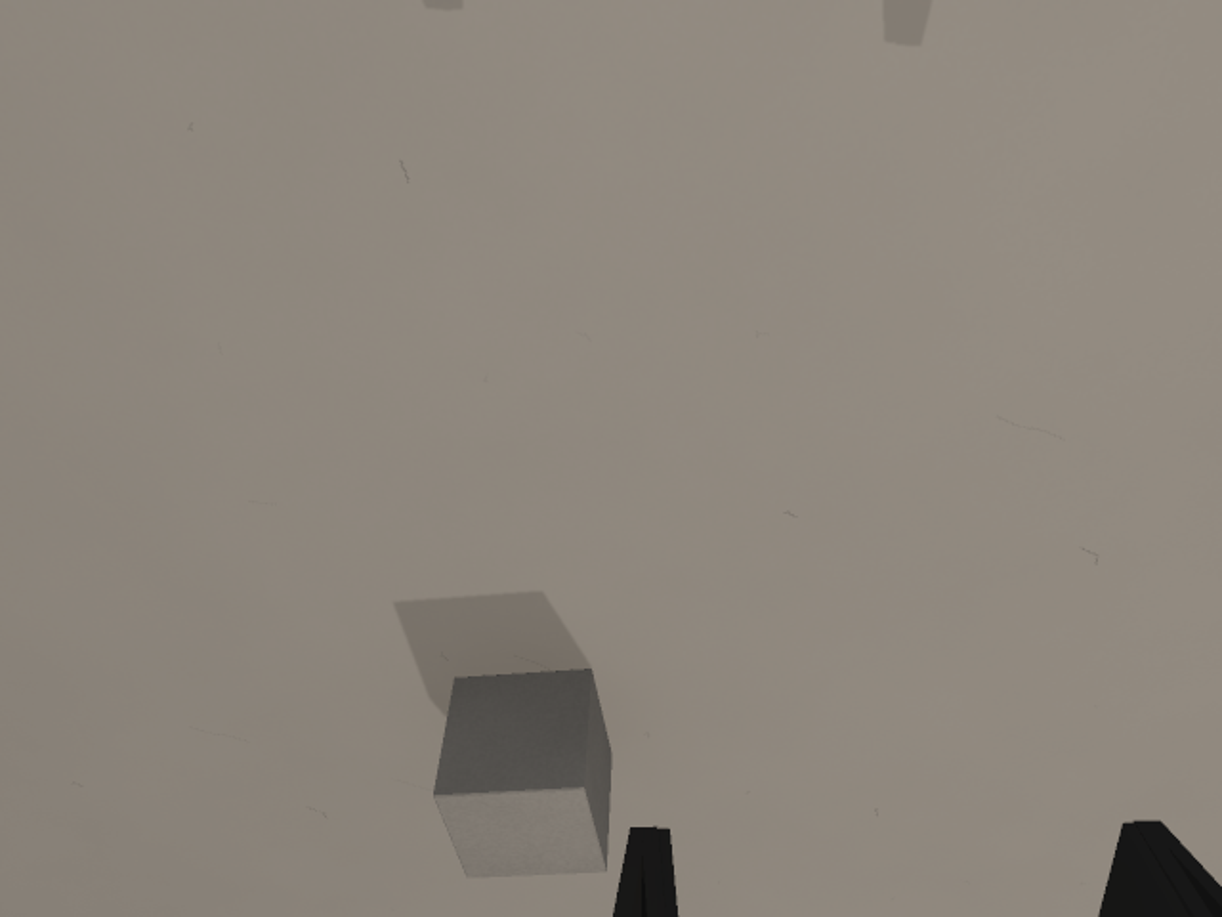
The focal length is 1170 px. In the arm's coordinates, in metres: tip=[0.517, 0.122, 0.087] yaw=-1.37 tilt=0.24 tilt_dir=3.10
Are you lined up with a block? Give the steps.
Block: pixel (526, 774)
Where the gripper would land: (815, 429)
Gap right in the picture: about -0.045 m
Gap up in the picture: about -0.059 m
Picture right, in the arm's axes = (cos(yaw), sin(yaw)) = (cos(-1.37), sin(-1.37)) = (0.199, -0.980)
Picture up, in the arm's axes = (-sin(yaw), cos(yaw)) = (0.980, 0.199)
Move = gap right * picture right + gap up * picture up = -0.045 * (0.199, -0.980) + (-0.059) * (0.980, 0.199) = (-0.067, 0.032) m
New position = tip + move = (0.517, 0.122) + (-0.067, 0.032) = (0.450, 0.154) m
Length of the move = sqrt((-0.067)^2 + 0.032^2) = 0.074 m
Lined up (within 0.02 m)? 0.074 >= 0.02, so no
